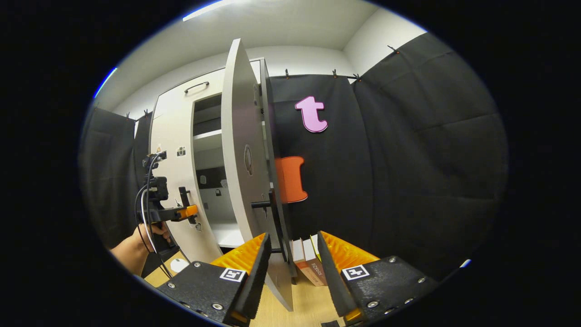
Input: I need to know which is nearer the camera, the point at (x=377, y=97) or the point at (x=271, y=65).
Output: point at (x=377, y=97)
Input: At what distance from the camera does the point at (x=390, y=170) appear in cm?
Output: 80.3
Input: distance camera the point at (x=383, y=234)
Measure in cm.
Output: 81.3
